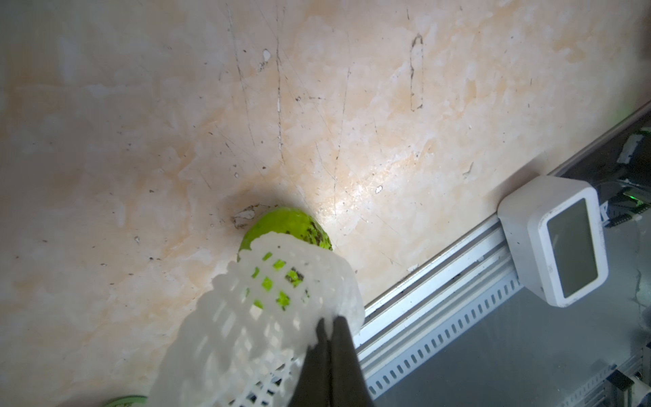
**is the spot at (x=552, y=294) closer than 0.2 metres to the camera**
No.

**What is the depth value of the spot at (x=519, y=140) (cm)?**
25.3 centimetres.

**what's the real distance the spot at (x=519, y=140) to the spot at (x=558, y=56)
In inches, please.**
3.3 inches.

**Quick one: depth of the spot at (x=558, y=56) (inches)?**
9.3 inches.

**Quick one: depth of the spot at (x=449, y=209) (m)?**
0.254 metres.

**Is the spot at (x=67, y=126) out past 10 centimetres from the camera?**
Yes.

